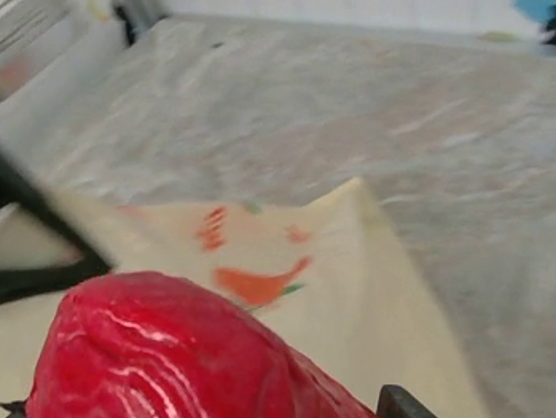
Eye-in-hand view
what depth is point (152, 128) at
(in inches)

~27.9 in.

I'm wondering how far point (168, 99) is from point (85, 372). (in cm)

~69.0 cm.

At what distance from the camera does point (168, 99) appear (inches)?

~29.0 in.

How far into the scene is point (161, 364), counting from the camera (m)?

~0.071 m.

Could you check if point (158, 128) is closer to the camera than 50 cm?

No.

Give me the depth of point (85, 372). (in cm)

~7.3 cm.

